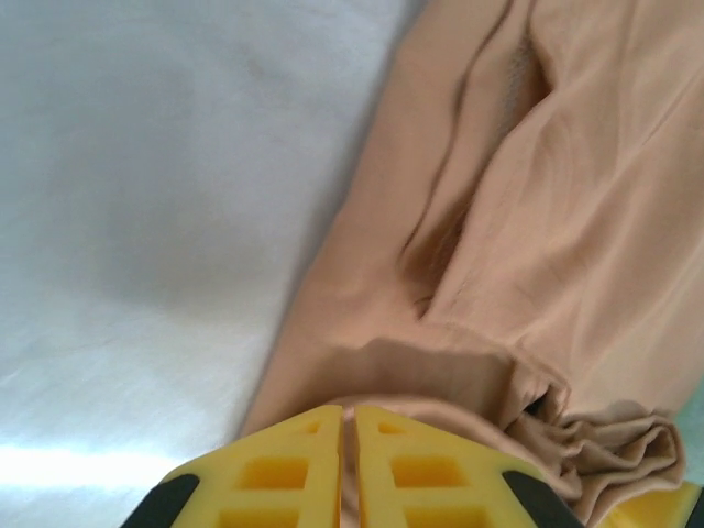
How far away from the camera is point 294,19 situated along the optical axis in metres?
0.093

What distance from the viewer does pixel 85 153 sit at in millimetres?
83

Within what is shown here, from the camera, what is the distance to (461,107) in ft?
0.388

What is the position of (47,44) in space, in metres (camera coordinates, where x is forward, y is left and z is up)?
(0.076, 0.053, 0.039)

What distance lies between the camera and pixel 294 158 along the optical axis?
0.102 m

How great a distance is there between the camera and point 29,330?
0.088 meters

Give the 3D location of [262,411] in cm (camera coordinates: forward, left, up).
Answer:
(12.0, 2.3, -4.1)

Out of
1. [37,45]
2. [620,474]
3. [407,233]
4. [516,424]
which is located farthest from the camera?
[620,474]

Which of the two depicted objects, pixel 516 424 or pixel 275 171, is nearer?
pixel 275 171

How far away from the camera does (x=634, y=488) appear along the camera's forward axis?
0.189 meters

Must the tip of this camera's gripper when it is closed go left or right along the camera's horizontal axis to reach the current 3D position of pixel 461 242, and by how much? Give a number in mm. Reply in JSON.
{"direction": "right", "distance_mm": 33}

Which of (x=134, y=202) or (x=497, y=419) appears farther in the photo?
(x=497, y=419)

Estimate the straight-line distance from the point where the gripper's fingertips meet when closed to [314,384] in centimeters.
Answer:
3.3

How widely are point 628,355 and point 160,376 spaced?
198 millimetres

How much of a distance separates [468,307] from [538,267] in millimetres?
34

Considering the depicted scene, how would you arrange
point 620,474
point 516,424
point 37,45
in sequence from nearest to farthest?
point 37,45, point 516,424, point 620,474

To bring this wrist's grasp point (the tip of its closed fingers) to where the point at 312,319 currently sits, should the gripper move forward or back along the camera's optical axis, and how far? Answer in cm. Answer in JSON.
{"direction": "forward", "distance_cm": 2.5}

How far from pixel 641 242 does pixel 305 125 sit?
15.4 centimetres

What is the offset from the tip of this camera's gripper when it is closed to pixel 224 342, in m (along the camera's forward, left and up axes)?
(0.016, 0.031, 0.016)

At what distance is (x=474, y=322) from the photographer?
0.138 meters

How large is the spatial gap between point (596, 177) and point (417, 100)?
0.083 m

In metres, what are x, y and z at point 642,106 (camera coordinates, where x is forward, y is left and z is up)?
(0.153, -0.106, 0.057)

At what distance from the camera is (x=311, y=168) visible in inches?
4.13

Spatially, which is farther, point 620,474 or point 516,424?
point 620,474

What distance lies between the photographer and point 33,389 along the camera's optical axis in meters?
0.092

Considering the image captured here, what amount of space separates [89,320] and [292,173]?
0.183 feet
